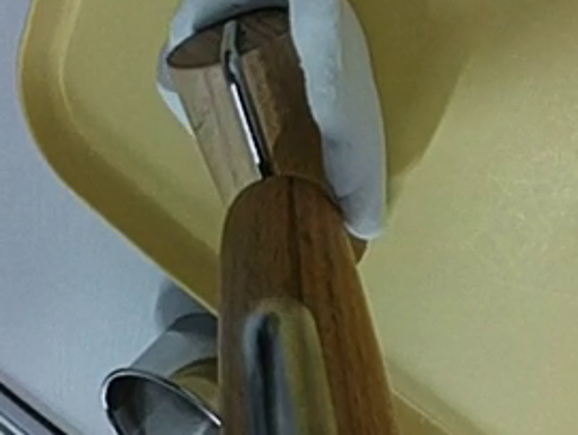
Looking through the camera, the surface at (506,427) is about 7.9 in away.
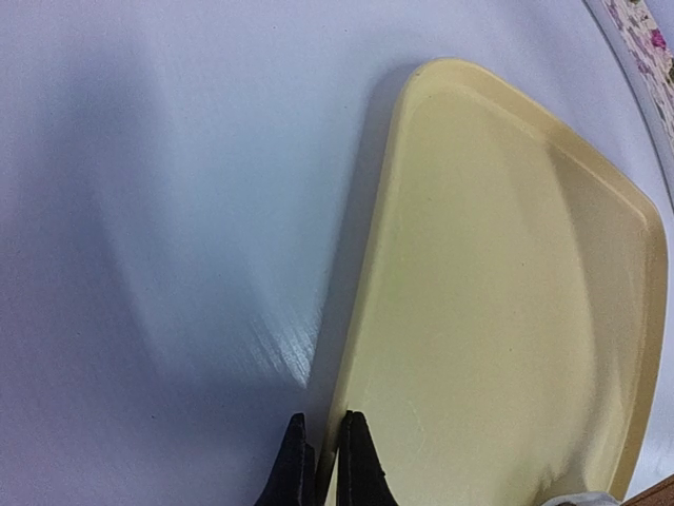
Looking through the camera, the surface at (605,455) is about 5.6 in away.
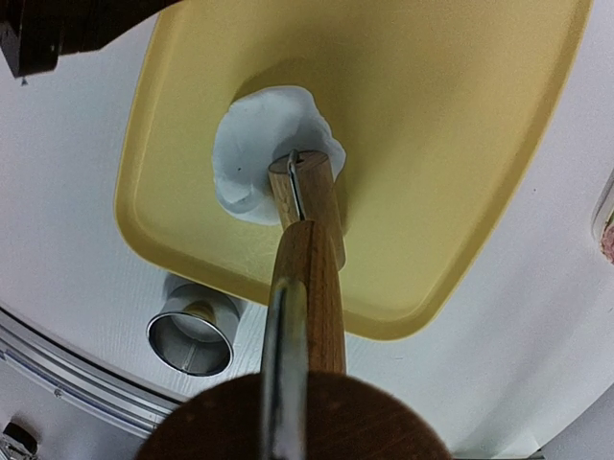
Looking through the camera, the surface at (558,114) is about 6.1 in away.
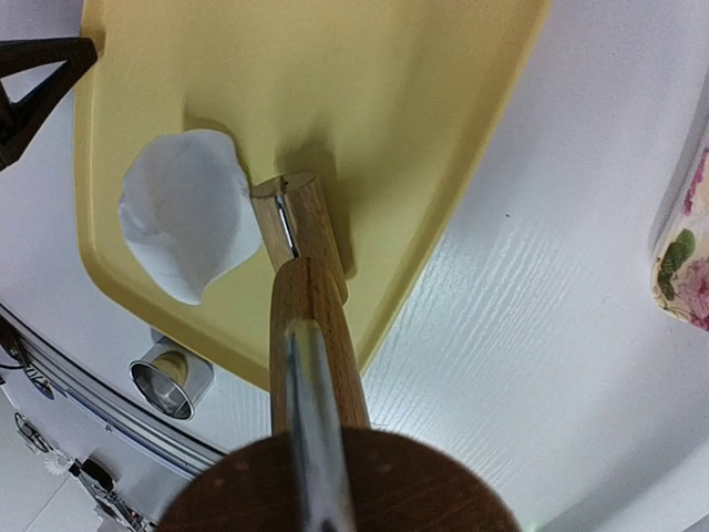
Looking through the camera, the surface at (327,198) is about 6.6 in away.
